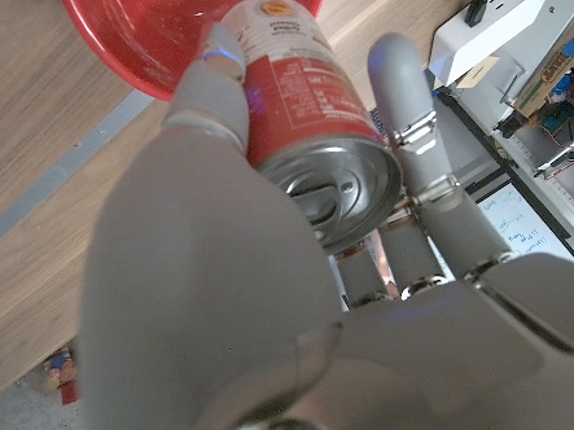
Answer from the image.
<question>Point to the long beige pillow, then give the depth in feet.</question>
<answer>long beige pillow not found</answer>
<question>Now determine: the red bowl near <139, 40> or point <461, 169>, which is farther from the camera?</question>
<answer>point <461, 169></answer>
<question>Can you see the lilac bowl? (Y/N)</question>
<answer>N</answer>
